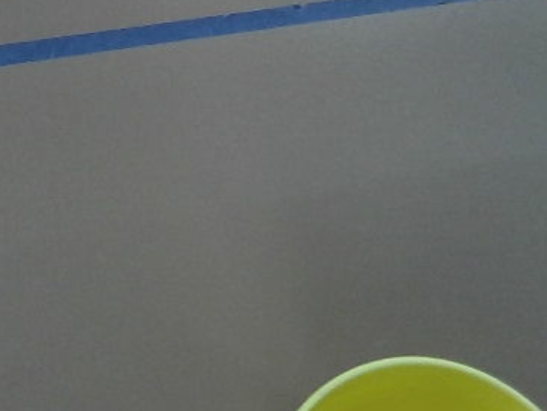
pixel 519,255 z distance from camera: 28.1 centimeters
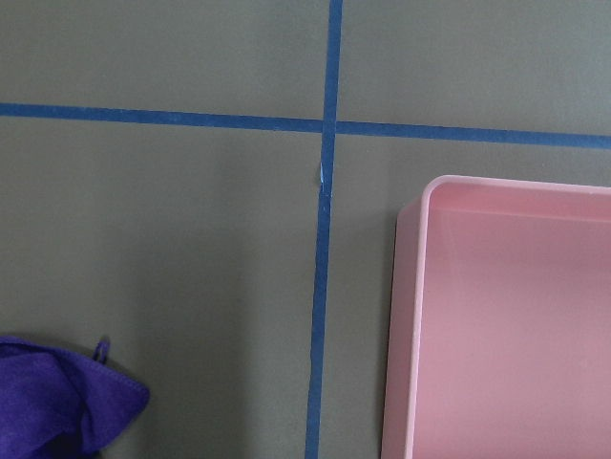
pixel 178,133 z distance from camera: 36.1 centimeters
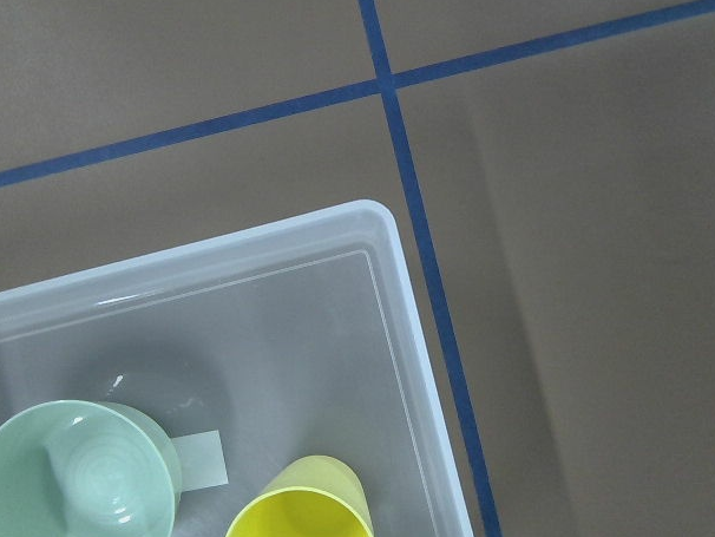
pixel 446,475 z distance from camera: 25.2 centimeters
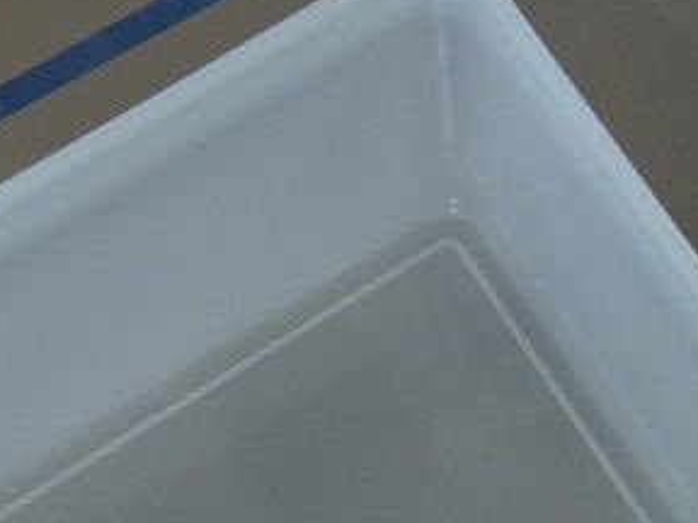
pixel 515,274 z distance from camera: 28.6 centimeters
